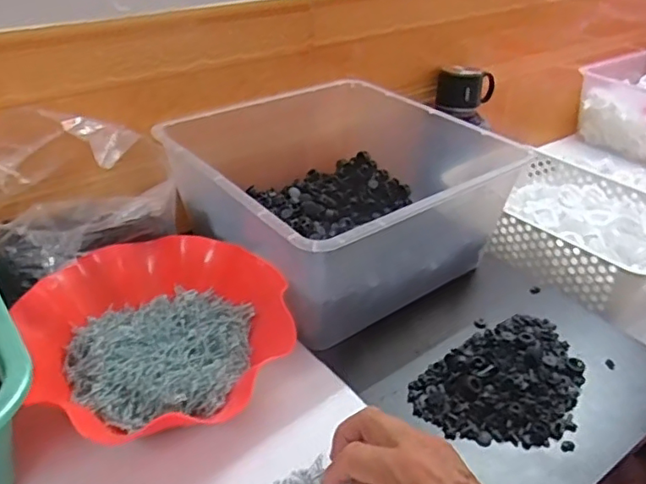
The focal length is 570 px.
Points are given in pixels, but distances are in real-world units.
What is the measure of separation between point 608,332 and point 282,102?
0.46 meters

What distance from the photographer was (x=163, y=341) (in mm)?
495

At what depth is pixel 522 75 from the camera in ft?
3.73

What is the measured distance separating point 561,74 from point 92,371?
3.374 feet

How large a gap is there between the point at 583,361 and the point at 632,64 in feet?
3.04

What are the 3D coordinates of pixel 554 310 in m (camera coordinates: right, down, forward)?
(0.235, 0.069, 0.582)

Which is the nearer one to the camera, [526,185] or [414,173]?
[414,173]

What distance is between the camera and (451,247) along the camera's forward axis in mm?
596

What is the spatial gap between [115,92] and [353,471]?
1.438ft

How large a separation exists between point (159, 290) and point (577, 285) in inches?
19.52

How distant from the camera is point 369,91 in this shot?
2.411 feet

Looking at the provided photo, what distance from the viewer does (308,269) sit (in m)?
0.47

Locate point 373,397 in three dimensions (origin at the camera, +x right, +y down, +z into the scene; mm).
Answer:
(44, 135, 499)

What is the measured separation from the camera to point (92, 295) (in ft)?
1.74

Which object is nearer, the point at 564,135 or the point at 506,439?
the point at 506,439

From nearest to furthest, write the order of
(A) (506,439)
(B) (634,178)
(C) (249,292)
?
1. (A) (506,439)
2. (C) (249,292)
3. (B) (634,178)

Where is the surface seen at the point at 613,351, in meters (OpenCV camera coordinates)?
(0.277, 0.104, 0.547)

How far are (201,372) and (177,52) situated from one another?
1.112ft

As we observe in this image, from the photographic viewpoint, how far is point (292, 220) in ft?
2.14

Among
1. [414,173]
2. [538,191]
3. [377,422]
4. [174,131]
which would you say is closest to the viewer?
[377,422]

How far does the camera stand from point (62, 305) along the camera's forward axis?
1.642 feet

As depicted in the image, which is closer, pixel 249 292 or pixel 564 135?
pixel 249 292

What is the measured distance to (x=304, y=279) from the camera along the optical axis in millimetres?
486
